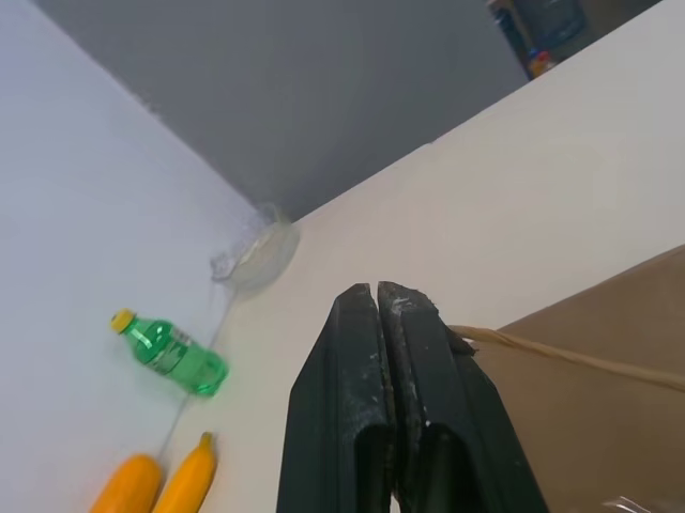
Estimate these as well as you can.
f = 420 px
> Give me the depth of the point at [78, 57].
Approx. 68.2 centimeters
> Distance from the point at [222, 459] to the point at [78, 57]?
Approx. 66.8 centimeters
> How far away does the point at [256, 220] sit from the point where this was shot?
Approx. 81.0 centimeters
> Is the point at [241, 199] nearer the camera than the point at [210, 262], or is it the reverse?
The point at [210, 262]
> How far from the camera would you say the point at [222, 459] is?
Approx. 45.7 centimeters
> Of the point at [347, 374] and the point at [302, 267], which is a longer way from the camera?
The point at [302, 267]
